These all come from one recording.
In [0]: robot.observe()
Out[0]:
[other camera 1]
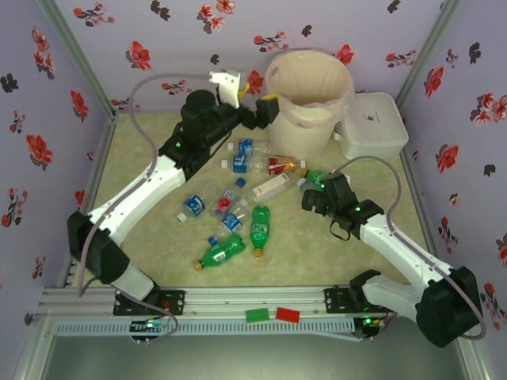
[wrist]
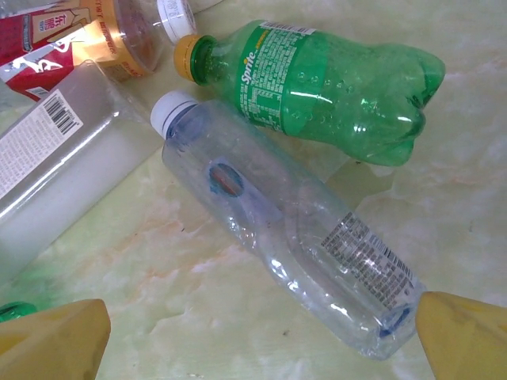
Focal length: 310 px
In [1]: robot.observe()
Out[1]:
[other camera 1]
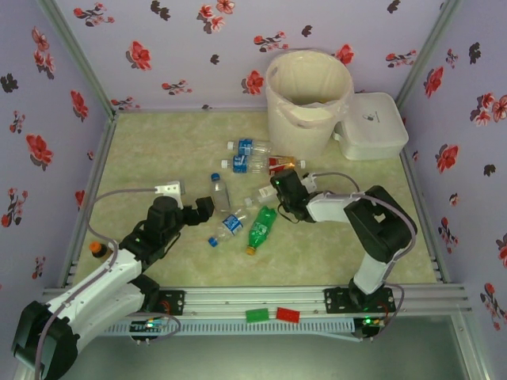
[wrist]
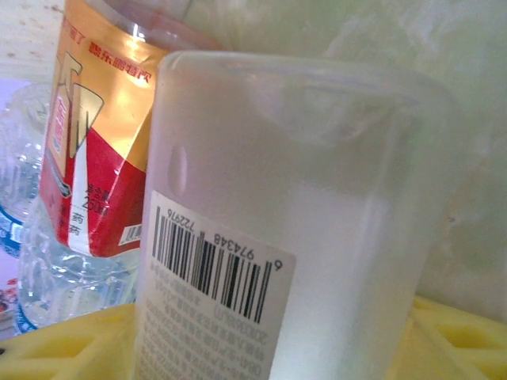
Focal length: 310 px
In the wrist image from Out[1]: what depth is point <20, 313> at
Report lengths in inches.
6.7

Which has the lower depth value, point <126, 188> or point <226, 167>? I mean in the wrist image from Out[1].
point <226, 167>

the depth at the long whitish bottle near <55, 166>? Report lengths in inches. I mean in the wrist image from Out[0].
7.0

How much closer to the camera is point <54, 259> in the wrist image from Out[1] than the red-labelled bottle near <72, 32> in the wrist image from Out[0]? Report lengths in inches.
2.2

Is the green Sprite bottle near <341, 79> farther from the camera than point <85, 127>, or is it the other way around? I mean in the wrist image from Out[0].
point <85, 127>

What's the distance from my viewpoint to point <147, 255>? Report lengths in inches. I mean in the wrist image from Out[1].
2.7

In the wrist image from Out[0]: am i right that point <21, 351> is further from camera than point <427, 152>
no

